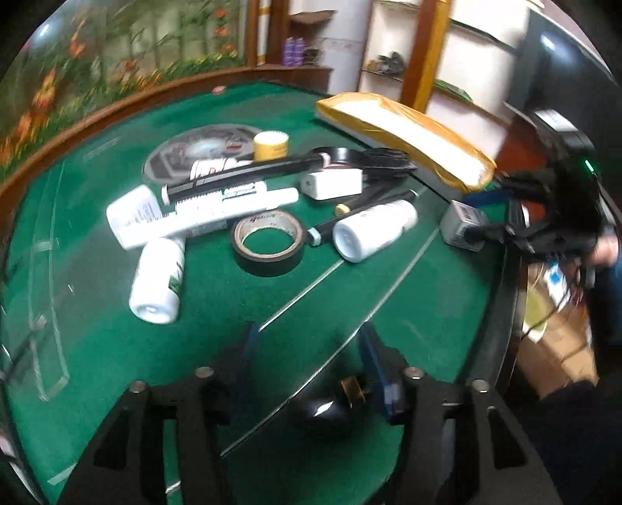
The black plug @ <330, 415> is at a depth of 11.0 centimeters.
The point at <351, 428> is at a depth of 10.6 centimeters.
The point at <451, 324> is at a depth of 15.0 centimeters.
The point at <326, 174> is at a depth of 19.0 centimeters.
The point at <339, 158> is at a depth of 20.6 centimeters.
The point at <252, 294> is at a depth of 15.2 centimeters.
